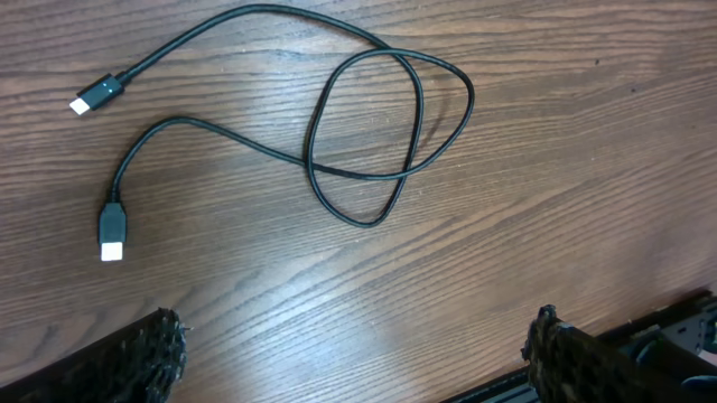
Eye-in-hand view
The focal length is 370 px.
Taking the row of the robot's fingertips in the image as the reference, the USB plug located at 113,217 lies above it.
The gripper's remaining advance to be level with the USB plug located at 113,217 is 137 mm.
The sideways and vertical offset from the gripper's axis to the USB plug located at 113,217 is 161 mm left and 41 mm down.
